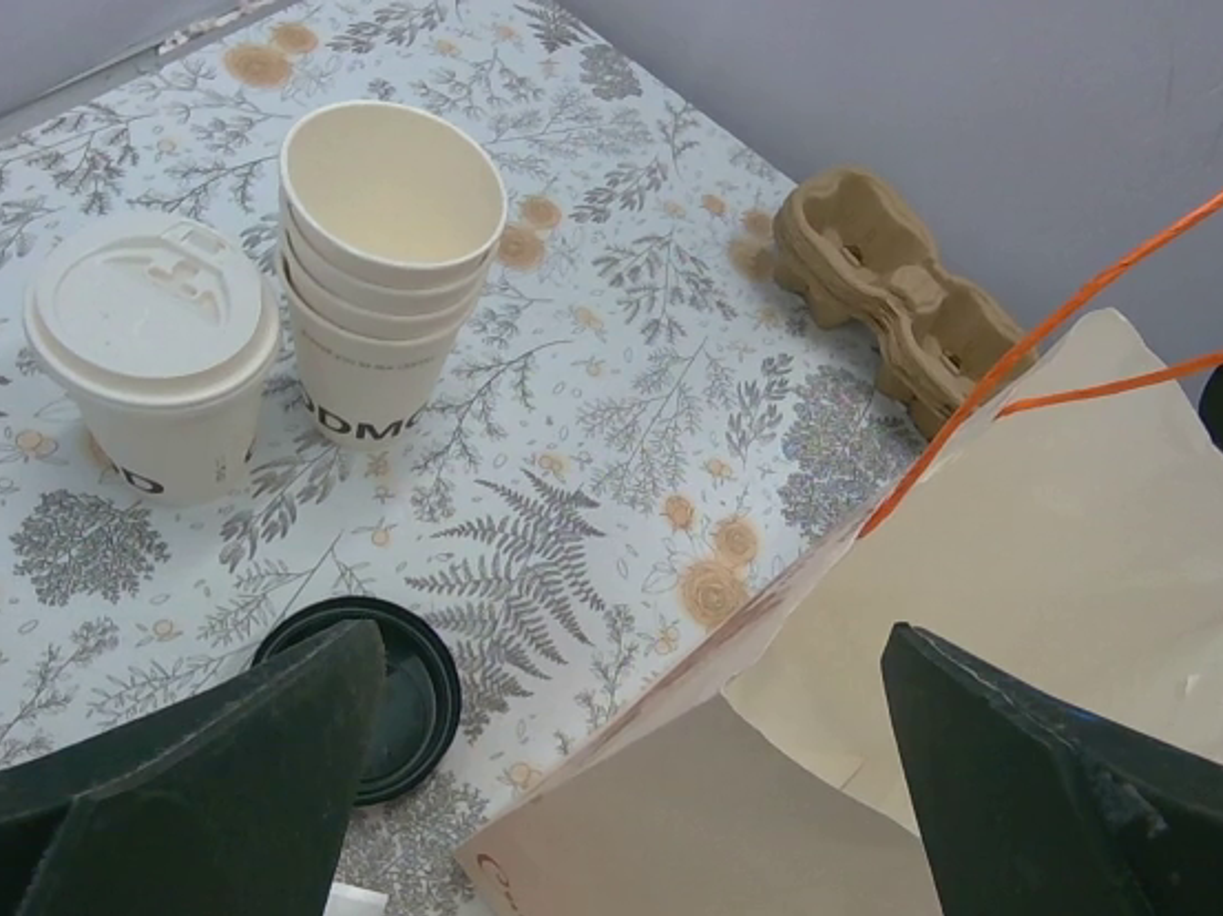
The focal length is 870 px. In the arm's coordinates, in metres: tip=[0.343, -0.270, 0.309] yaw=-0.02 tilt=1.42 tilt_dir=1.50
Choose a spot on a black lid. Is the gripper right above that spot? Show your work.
Black lid: at (421, 709)
Going straight down, the gripper lands at: (416, 888)
Error right in the picture ≈ -0.010 m
Error up in the picture ≈ 0.075 m
Picture right, in the arm's axes = (cos(yaw), sin(yaw)) = (cos(-0.02), sin(-0.02)) = (1.000, -0.020)
Picture up, in the arm's axes = (-sin(yaw), cos(yaw)) = (0.020, 1.000)
Move = error right × picture right + error up × picture up = -0.010 × (1.000, -0.020) + 0.075 × (0.020, 1.000) = (-0.009, 0.075) m
New position = tip + move = (0.343, -0.270) + (-0.009, 0.075) = (0.334, -0.195) m
Distance to move = √((-0.009)² + 0.075²) = 0.076 m
Lined up (within 0.02 m)? 0.076 ≥ 0.02, so no
